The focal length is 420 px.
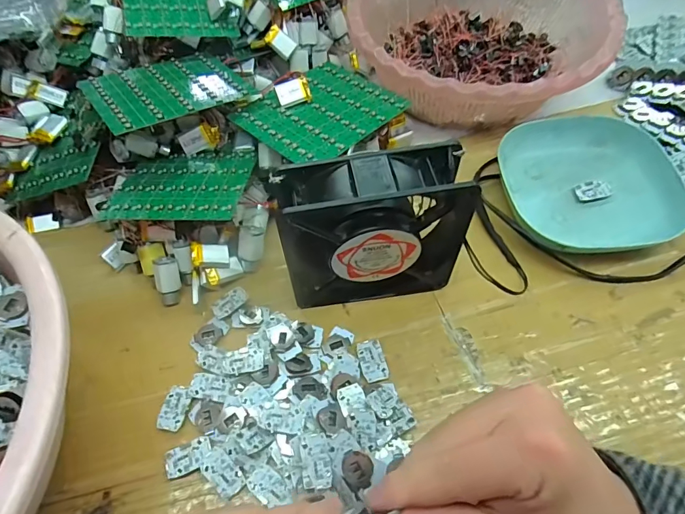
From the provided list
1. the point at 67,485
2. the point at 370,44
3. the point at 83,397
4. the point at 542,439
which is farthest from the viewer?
the point at 370,44

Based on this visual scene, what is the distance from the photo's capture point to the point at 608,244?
345 mm

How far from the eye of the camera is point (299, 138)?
13.63 inches

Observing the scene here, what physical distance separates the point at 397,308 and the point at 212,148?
0.693 feet

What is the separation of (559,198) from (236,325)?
11.75 inches

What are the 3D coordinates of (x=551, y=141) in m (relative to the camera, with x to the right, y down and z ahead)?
(0.197, -0.110, 0.413)

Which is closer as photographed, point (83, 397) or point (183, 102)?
point (83, 397)

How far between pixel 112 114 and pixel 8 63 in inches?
6.66

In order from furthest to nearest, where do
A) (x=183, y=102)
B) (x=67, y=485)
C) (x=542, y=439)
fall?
(x=183, y=102)
(x=67, y=485)
(x=542, y=439)

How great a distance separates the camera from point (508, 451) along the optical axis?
0.17 m

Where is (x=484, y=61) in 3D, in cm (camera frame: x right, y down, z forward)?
(15.5, -21.5, 47.4)

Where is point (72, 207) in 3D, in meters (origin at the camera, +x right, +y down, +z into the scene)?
(-0.256, -0.046, 0.377)

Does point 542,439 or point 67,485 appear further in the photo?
point 67,485

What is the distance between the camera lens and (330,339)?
0.31m

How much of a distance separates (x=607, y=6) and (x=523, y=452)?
0.44m

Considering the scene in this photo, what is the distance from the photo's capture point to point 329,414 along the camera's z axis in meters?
0.27

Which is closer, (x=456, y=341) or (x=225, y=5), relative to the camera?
(x=456, y=341)

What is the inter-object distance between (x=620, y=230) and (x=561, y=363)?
127 millimetres

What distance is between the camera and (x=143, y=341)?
0.32 m

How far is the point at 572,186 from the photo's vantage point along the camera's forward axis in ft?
1.27

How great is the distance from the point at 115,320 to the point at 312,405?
0.593 ft

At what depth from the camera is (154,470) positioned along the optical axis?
0.27m

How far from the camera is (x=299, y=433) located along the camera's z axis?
259mm
